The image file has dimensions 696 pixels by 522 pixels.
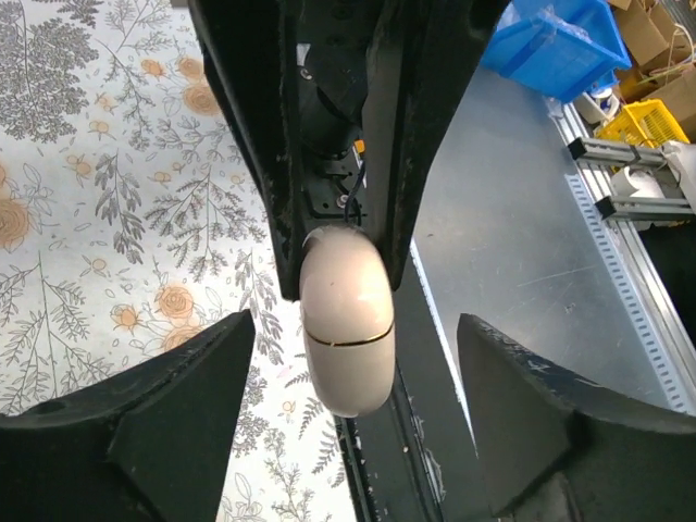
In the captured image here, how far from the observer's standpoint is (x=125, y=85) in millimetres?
450

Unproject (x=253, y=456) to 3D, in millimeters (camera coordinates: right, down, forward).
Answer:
(-72, 151, 359)

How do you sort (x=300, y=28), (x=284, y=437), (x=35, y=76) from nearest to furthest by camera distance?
(x=300, y=28)
(x=284, y=437)
(x=35, y=76)

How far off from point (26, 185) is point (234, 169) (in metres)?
0.171

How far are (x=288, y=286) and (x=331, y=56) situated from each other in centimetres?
33.1

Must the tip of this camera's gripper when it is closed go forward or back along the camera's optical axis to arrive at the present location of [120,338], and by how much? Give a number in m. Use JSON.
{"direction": "forward", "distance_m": 0.205}

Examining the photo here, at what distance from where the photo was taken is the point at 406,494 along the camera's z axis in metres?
0.396

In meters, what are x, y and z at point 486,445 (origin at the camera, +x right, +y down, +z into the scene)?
(0.035, 0.046, 0.116)

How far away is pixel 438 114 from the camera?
105mm

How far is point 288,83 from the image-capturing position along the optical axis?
96 mm

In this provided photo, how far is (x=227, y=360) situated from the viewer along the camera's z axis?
0.124 meters

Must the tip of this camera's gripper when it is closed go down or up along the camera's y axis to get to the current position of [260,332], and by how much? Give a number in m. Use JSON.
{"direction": "down", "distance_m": 0.041}

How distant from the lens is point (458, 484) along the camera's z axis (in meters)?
0.419

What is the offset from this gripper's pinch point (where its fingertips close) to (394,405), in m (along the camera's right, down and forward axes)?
(0.041, 0.113, 0.280)

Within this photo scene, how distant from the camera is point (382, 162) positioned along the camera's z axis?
0.393ft

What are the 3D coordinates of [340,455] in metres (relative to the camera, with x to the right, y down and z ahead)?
(-0.006, 0.162, 0.389)

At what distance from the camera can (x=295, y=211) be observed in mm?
114

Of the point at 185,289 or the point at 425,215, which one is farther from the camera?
the point at 425,215

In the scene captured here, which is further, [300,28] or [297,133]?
[300,28]

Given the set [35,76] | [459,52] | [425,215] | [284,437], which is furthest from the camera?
[425,215]

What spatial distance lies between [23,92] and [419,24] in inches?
17.14

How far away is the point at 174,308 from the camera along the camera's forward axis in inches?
15.01

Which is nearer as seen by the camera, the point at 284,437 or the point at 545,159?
the point at 284,437

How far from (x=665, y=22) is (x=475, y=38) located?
150.43 inches

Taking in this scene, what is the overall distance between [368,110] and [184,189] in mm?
336

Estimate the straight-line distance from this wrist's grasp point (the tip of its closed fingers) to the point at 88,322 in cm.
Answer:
28.0

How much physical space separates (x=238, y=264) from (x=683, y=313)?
0.844 meters
